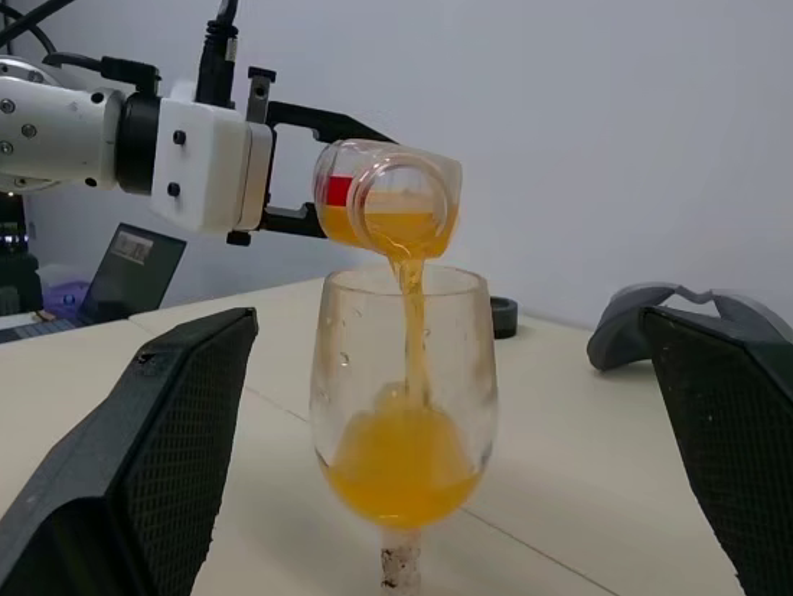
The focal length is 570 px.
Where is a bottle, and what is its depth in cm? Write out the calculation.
Location: (387, 198)
Endpoints: (315, 181), (456, 218)
Size in pixels = √((456 − 315)² + (218 − 181)²) = 146 px
Actual size ≈ 5.8 cm
Distance from the camera = focal length × actual size ÷ size in pixels = 570 × 5.8 ÷ 146 = 22.6 cm
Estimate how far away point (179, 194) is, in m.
0.212
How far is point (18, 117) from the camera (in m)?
0.223
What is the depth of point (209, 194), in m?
0.203
